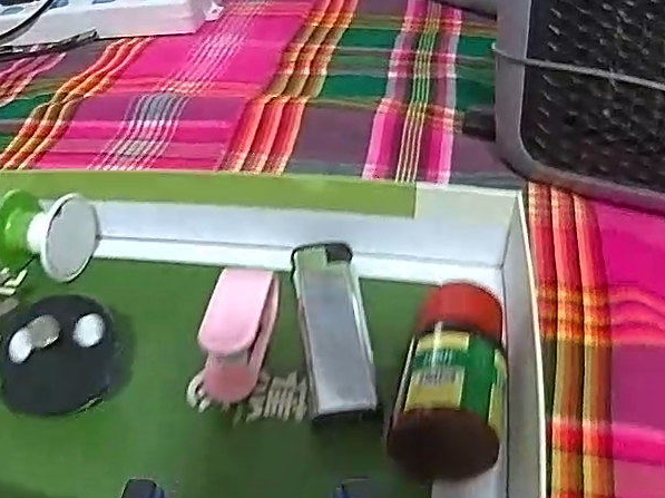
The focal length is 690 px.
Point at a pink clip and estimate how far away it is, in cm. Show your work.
Pixel: (243, 309)
Edge pixels: (215, 401), (254, 268)
Size in pixels = √((254 − 215)² + (401 − 268)²) = 139 px
Actual size ≈ 4.5 cm
Depth = focal length × actual size / size in pixels = 690 × 4.5 / 139 = 22.3 cm
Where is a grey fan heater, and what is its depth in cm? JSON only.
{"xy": [638, 11], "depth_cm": 20.1}
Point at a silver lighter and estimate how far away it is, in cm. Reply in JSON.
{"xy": [330, 303], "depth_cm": 22.7}
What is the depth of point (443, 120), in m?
0.326
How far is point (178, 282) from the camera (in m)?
0.257
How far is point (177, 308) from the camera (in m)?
0.247
